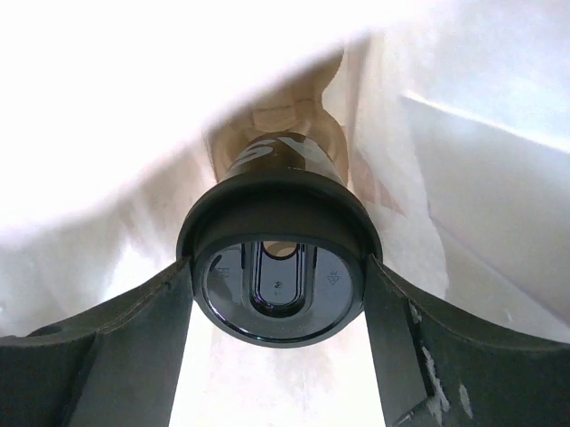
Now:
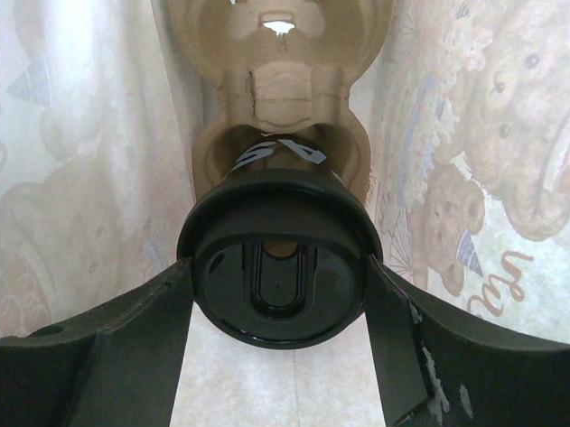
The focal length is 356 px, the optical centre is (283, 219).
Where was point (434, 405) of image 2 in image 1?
on the gripper
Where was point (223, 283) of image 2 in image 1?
moved
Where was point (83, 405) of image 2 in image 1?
on the gripper
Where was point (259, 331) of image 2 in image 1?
moved
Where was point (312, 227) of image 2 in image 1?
moved
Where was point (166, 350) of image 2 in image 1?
on the gripper
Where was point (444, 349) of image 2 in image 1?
on the gripper
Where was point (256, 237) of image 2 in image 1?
moved
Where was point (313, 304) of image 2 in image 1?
moved
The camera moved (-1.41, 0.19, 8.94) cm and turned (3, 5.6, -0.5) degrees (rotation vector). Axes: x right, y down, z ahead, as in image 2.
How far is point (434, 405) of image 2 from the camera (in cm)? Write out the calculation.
In image 1: it moves with the camera, so can't triangulate
Depth ≈ 7.9 cm
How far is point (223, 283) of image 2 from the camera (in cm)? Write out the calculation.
In image 1: it moved, so can't triangulate
Depth ≈ 14.6 cm
